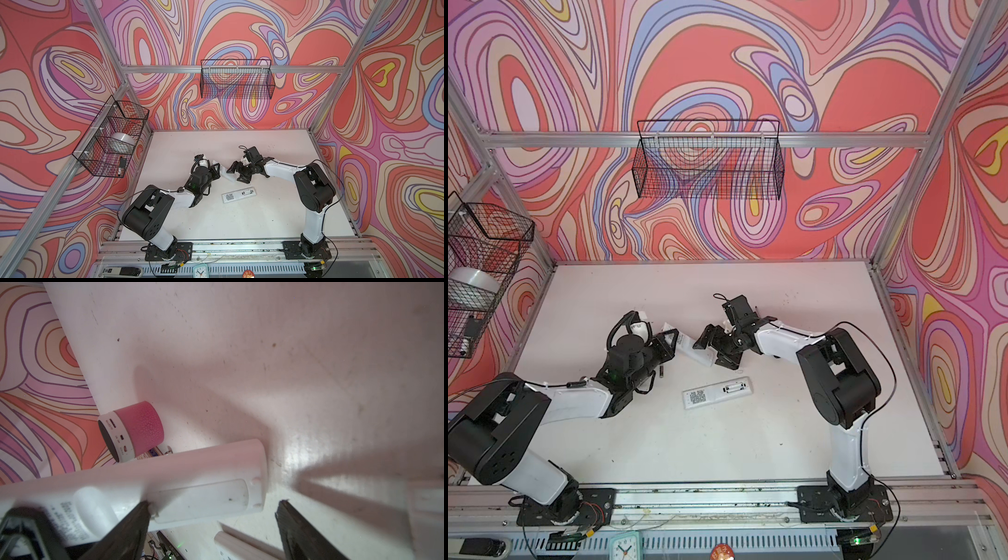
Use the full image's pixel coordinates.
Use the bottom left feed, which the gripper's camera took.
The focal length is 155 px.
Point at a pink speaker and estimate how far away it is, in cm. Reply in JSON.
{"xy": [132, 431], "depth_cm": 17.9}
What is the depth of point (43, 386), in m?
0.455
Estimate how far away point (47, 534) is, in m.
0.093
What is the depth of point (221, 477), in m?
0.090
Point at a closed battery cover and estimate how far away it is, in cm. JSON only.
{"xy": [199, 498], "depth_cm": 9.3}
